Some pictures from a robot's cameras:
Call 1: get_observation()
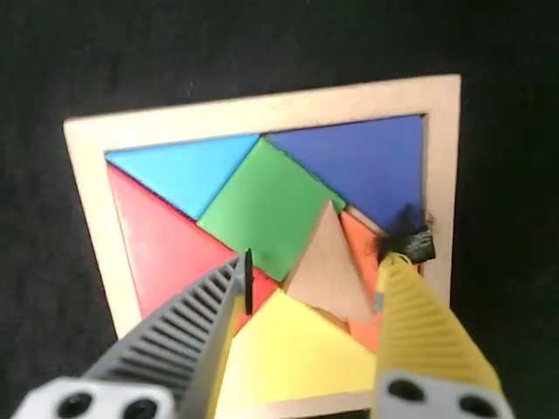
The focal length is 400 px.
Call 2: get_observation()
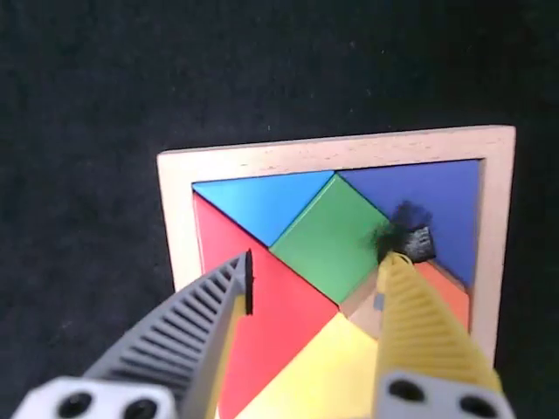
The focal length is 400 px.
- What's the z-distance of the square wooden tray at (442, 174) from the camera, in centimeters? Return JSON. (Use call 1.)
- {"estimate_cm": 13.0}
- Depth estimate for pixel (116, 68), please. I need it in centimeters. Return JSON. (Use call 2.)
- {"estimate_cm": 12.6}
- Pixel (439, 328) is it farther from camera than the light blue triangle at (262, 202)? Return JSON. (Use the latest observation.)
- {"estimate": false}
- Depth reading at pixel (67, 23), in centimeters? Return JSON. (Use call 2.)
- {"estimate_cm": 12.2}
